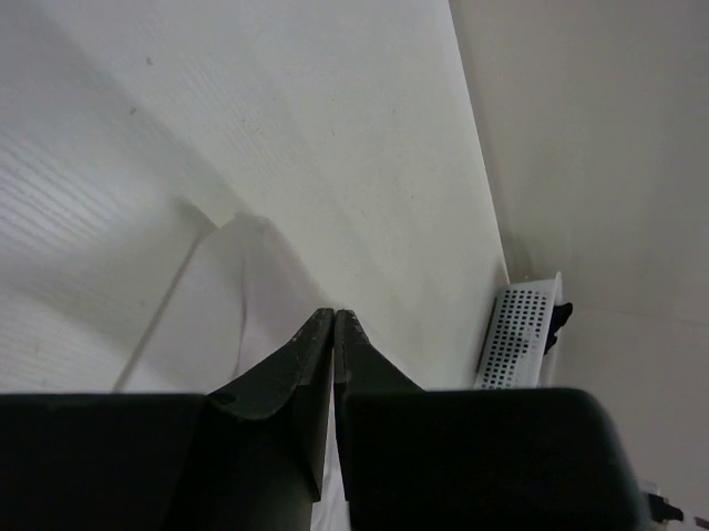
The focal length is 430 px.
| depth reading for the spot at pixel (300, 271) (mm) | 301 |
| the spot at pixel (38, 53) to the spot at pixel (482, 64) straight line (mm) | 493 |
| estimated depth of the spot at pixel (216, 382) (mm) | 248 |
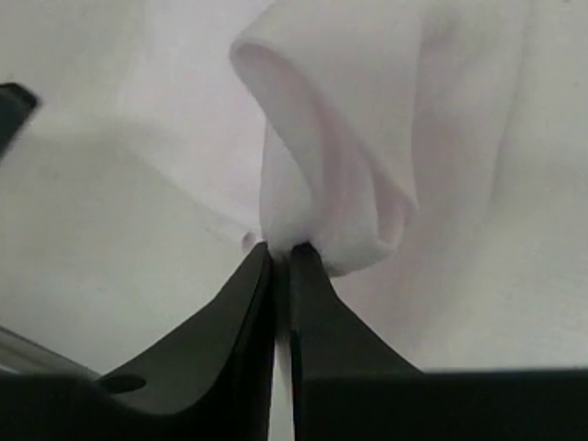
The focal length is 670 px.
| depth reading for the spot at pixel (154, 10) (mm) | 335 |
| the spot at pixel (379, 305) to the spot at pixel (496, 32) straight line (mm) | 129 |
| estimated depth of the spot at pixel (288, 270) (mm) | 127 |
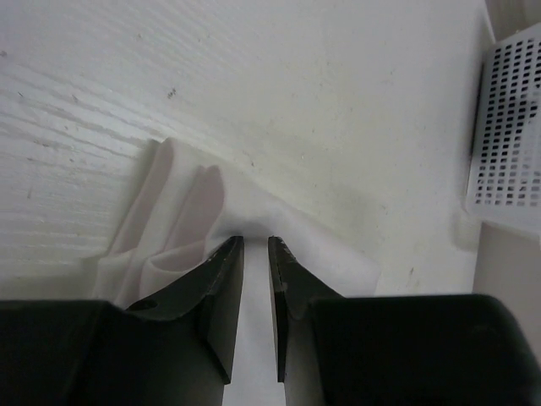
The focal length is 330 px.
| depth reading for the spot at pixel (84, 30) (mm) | 109 |
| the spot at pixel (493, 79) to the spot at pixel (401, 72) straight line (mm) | 319 |
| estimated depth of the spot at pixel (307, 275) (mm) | 95 |
